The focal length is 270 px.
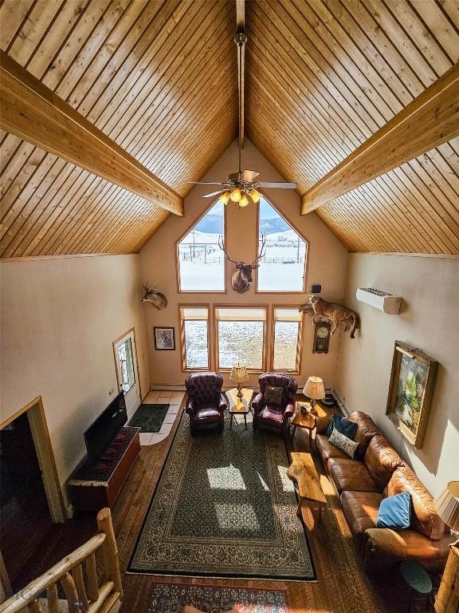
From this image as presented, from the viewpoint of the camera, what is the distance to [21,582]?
10.8 feet

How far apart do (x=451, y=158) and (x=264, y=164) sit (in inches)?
189

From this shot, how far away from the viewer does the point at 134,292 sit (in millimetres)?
6703

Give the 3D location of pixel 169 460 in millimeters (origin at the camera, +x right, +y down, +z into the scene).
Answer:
(-1161, 2960, 5281)

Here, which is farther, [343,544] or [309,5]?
[343,544]

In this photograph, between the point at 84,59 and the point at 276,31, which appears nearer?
the point at 84,59

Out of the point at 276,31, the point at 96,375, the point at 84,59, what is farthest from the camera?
the point at 96,375

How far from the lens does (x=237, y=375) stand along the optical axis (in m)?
6.14

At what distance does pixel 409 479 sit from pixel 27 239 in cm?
575

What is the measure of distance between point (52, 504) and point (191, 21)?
6070mm

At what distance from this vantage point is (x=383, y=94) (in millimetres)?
2396

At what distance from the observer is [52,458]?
3770 mm

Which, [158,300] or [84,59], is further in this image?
[158,300]

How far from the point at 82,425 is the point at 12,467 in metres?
1.61

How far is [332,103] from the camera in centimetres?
294

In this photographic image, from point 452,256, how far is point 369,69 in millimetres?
2398

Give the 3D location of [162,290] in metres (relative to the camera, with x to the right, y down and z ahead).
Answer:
(-1.75, -0.41, 7.18)

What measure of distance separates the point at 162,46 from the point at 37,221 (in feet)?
7.12

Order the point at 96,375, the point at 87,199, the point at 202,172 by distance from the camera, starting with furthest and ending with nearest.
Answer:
the point at 202,172 → the point at 96,375 → the point at 87,199

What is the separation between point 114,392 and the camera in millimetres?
5625

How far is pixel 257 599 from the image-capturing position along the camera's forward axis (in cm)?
318

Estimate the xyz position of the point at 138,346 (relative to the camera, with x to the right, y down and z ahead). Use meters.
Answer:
(-2.32, 1.00, 6.95)

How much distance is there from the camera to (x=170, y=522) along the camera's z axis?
4.07 m
